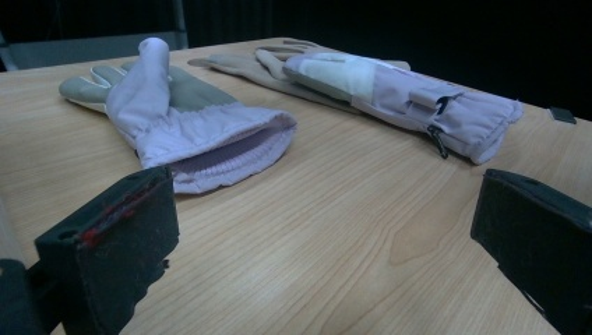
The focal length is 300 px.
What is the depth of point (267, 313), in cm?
13.6
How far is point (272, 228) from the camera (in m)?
0.18
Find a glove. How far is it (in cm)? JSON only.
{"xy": [465, 117], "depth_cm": 25.3}
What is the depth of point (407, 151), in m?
0.27
